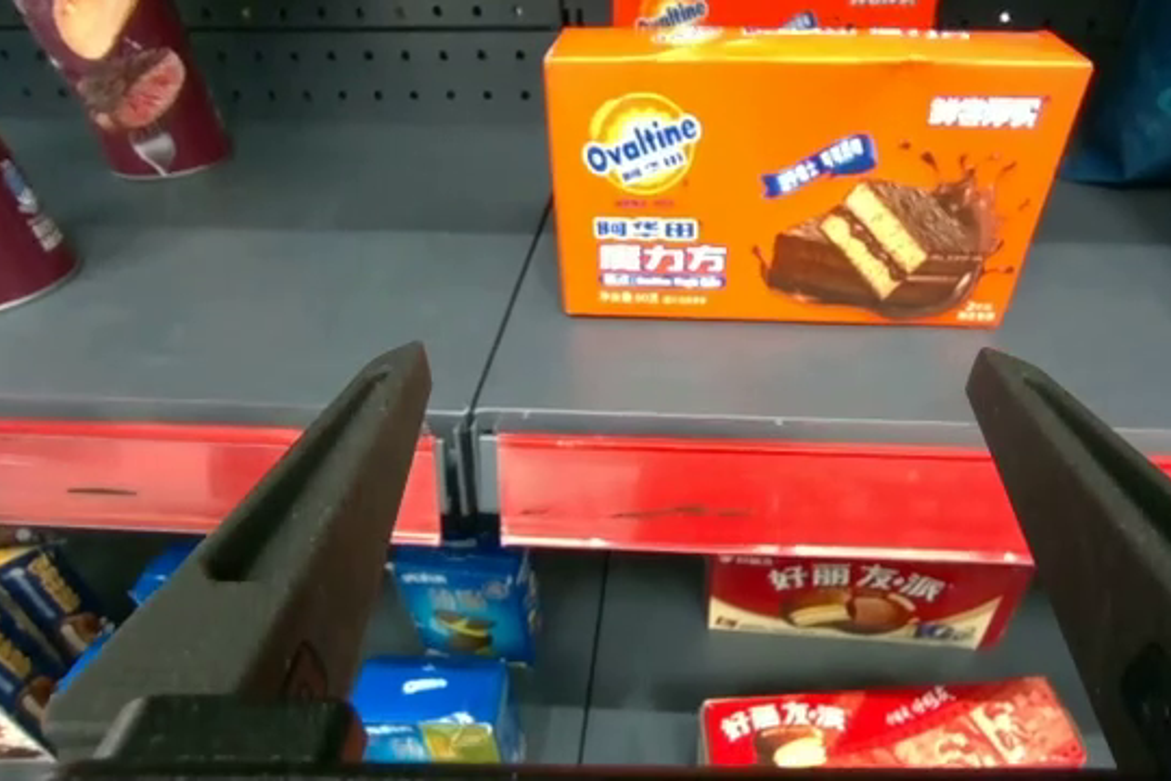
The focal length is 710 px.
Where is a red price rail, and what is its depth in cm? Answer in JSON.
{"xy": [697, 437], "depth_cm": 24.8}
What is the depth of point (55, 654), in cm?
56.0
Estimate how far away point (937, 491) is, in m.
0.244
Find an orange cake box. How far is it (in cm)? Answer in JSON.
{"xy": [803, 172], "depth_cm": 25.0}
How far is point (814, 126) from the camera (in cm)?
24.0
